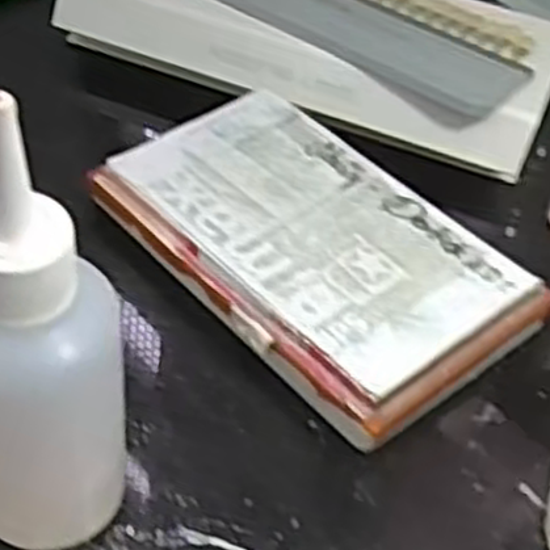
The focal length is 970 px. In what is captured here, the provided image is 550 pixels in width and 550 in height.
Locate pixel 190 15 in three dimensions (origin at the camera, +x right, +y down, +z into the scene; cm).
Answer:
(-3.6, -11.1, 42.0)

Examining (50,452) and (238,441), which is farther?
(238,441)

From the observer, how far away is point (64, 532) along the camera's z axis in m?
0.271

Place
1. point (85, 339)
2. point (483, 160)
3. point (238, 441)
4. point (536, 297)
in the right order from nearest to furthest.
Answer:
point (85, 339), point (238, 441), point (536, 297), point (483, 160)

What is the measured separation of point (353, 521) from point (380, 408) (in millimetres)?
37

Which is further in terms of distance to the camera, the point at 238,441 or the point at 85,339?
the point at 238,441

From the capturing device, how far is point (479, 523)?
0.304m

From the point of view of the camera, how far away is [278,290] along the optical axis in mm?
337

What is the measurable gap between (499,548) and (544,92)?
19.7cm

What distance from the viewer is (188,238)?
35.2cm

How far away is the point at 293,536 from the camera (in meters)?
0.293

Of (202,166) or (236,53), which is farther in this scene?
(236,53)

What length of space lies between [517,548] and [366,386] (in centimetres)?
6.7

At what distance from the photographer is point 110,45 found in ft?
1.435

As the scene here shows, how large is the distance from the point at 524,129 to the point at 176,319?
16.1cm

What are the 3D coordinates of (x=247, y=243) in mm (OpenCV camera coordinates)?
(-10, -11, 350)

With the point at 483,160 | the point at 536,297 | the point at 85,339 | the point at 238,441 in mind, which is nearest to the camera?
the point at 85,339

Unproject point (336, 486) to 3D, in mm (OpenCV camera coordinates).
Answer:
(20, 67, 307)

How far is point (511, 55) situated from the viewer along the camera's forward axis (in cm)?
43.1

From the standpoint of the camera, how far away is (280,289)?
0.337m

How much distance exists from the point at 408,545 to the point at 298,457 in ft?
0.146

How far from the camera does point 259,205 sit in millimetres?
365

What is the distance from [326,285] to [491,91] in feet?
0.401
